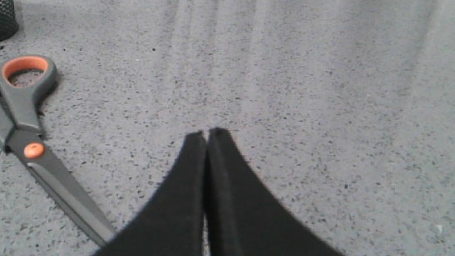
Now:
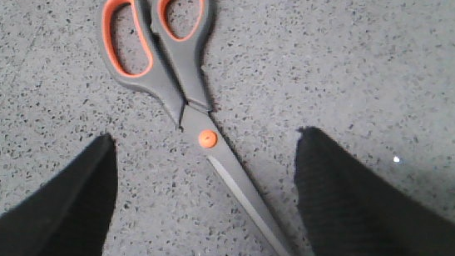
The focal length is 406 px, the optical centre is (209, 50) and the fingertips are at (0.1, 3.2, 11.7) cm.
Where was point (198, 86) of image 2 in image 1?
[32, 115]
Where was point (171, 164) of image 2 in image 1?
out of view
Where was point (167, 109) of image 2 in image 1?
out of view
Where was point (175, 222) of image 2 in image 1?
out of view
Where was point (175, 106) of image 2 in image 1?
[4, 128]
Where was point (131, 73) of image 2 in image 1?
out of view
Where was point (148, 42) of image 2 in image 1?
out of view
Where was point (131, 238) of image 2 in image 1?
out of view
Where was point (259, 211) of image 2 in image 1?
[79, 197]
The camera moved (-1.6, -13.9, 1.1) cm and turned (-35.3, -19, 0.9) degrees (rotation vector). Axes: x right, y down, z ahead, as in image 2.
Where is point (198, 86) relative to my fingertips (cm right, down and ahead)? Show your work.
In image 1: (32, 115)
Lens distortion: small
With the camera's turn undone = (32, 115) rotated by (35.3, 19, -0.9) degrees = (170, -145)
Shift in y = -145 - 86 = -231 px
Pixels from centre = -145 - 50 = -195 px
Depth = (focal length * move down - pixels from centre * move ahead) / shift = (406 * (-13.9) - (-195) * 1.1) / (-231) = (-5643.4 - (-214.5)) / (-231) = -5428.9 / (-231) = 23.5 cm
Right of the camera = (x - centre x) * depth / focal length = (198 - 209) * 23.5 / 406 = -0.6 cm
Down from the camera = (y - centre y) * depth / focal length = (86 - 50) * 23.5 / 406 = 2.1 cm
Offset = (right, down, depth) - fingertips = (-0.6, 2.1, 23.5) - (0.1, 3.2, 11.7) = (-0.7, -1.1, 11.8) cm
Would closing now pinch that exact spot? no
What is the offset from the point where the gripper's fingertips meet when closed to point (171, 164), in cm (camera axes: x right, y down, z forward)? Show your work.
In image 1: out of view, so can't triangulate
Depth: about 22.5 cm
Right of the camera = (x - centre x) * depth / focal length = (171 - 209) * 22.5 / 406 = -2.1 cm
Down from the camera = (y - centre y) * depth / focal length = (164 - 50) * 22.5 / 406 = 6.3 cm
Offset = (right, down, depth) - fingertips = (-2.1, 6.3, 22.5) - (0.1, 3.2, 11.7) = (-2.2, 3.1, 10.8) cm
Would closing now pinch that exact spot? no
